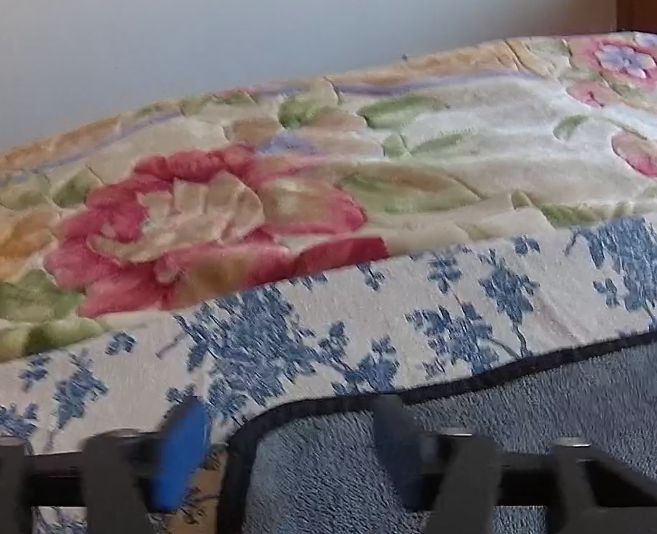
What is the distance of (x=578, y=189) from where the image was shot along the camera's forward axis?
1.302 ft

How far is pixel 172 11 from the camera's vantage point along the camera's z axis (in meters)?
1.24

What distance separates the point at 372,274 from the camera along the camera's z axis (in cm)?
29.2

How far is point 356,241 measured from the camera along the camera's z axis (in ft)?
1.13

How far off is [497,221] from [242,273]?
0.17 meters

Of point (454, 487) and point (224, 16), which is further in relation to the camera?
point (224, 16)

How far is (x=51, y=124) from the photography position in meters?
1.31

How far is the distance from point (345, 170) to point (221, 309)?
23.3 cm

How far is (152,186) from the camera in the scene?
0.49 metres

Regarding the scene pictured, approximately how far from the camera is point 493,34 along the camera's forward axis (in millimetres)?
1425

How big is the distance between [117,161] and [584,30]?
1.54m

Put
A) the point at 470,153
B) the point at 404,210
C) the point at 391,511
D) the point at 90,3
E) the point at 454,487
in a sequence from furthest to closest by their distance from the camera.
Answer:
the point at 90,3 > the point at 470,153 > the point at 404,210 > the point at 391,511 > the point at 454,487

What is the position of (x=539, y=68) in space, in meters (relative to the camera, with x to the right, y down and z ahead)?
(0.288, -0.269, 0.648)

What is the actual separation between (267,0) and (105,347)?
1.25 metres

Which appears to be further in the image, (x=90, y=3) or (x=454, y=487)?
(x=90, y=3)

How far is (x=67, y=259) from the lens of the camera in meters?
0.40

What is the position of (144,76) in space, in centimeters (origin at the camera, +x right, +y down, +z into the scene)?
(-48.6, -51.8, 131.0)

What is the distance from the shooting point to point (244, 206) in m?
0.43

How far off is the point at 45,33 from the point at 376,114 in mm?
1100

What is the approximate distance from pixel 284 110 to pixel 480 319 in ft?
1.36

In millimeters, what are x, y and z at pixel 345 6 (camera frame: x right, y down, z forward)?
(55, -703, 1321)

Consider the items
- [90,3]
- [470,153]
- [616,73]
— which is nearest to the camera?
[470,153]
